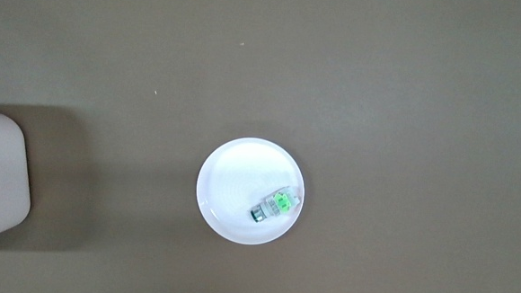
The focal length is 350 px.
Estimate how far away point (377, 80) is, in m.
0.585
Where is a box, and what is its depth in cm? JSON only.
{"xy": [8, 170], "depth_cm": 54.3}
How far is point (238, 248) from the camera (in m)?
0.625
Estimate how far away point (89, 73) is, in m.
0.581
